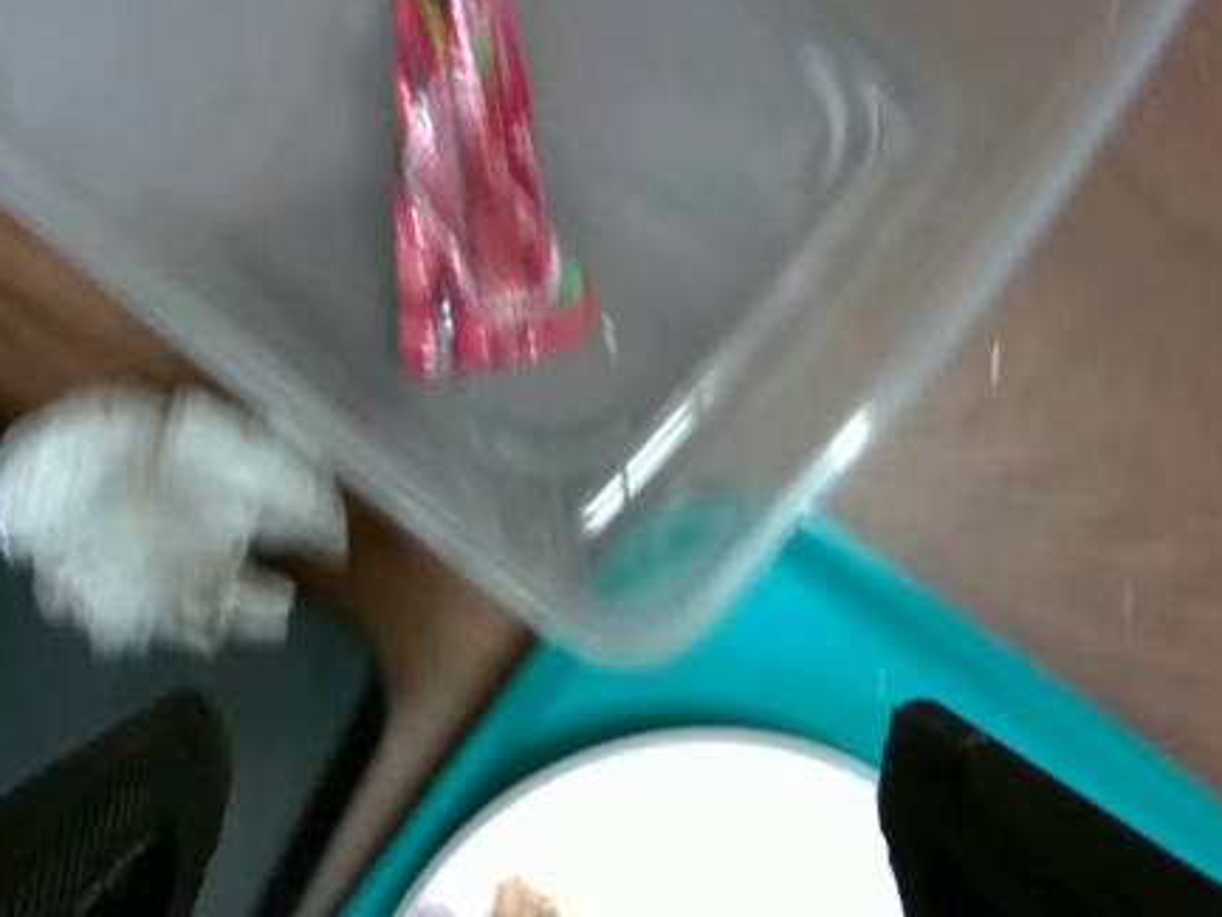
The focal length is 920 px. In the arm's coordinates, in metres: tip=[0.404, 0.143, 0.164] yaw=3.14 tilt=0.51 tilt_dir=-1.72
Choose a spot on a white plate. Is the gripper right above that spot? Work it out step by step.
White plate: pixel (690, 822)
Going straight down, the gripper lands at: (507, 556)
Offset right in the image ≈ 0.051 m
Offset up in the image ≈ -0.073 m
Image right, in the arm's axes = (cos(yaw), sin(yaw)) = (cos(3.14), sin(3.14)) = (-1.000, 0.002)
Image up, in the arm's axes = (-sin(yaw), cos(yaw)) = (-0.002, -1.000)
Move = offset right * image right + offset up * image up = 0.051 * (-1.000, 0.002) + (-0.073) * (-0.002, -1.000) = (-0.051, 0.073) m
Goal = tip + move = (0.404, 0.143) + (-0.051, 0.073) = (0.353, 0.216) m
Length of the move = sqrt((-0.051)^2 + 0.073^2) = 0.089 m
Lined up (within 0.02 m)? 0.089 >= 0.02, so no
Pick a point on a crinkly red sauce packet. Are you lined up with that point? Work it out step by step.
Crinkly red sauce packet: pixel (495, 294)
Going straight down, the gripper lands at: (507, 556)
Offset right in the image ≈ -0.005 m
Offset up in the image ≈ 0.070 m
Image right, in the arm's axes = (cos(yaw), sin(yaw)) = (cos(3.14), sin(3.14)) = (-1.000, 0.002)
Image up, in the arm's axes = (-sin(yaw), cos(yaw)) = (-0.002, -1.000)
Move = offset right * image right + offset up * image up = -0.005 * (-1.000, 0.002) + 0.070 * (-0.002, -1.000) = (0.005, -0.070) m
Goal = tip + move = (0.404, 0.143) + (0.005, -0.070) = (0.409, 0.073) m
Length of the move = sqrt(0.005^2 + (-0.070)^2) = 0.070 m
Lined up (within 0.02 m)? 0.070 >= 0.02, so no
